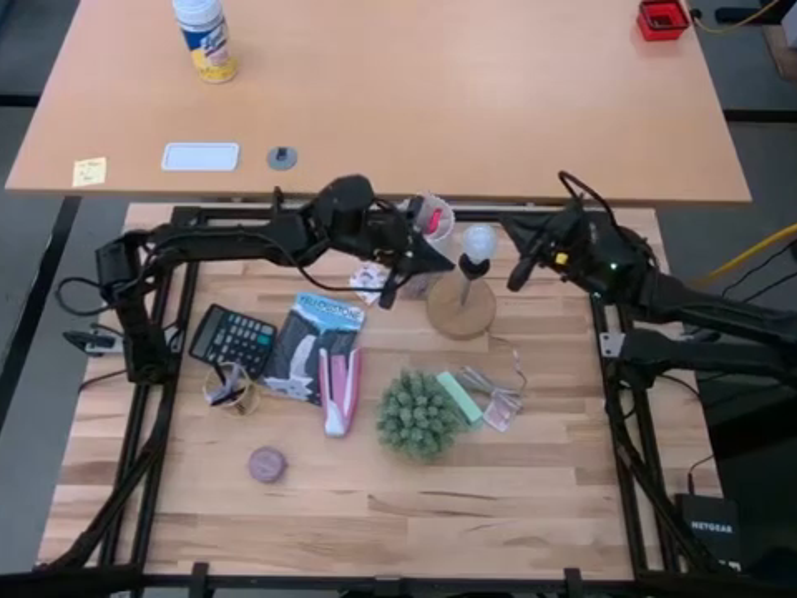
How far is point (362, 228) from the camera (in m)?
0.805
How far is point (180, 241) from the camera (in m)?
0.702
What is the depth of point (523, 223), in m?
0.853
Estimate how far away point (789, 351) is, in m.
0.712
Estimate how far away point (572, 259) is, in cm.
79.7
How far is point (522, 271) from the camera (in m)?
0.790
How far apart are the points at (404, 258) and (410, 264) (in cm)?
1.8
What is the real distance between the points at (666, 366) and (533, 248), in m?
0.321
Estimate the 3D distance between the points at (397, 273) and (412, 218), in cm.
9.0
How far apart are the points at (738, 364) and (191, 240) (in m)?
0.822
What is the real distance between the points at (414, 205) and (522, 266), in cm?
18.9
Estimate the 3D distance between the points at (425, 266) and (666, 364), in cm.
45.2
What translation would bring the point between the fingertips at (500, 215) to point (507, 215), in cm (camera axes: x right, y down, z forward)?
0.9, 0.1, -0.9
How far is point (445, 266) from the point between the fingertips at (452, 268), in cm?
1.4
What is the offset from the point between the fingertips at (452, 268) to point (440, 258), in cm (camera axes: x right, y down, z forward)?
-1.9, -1.5, -0.8
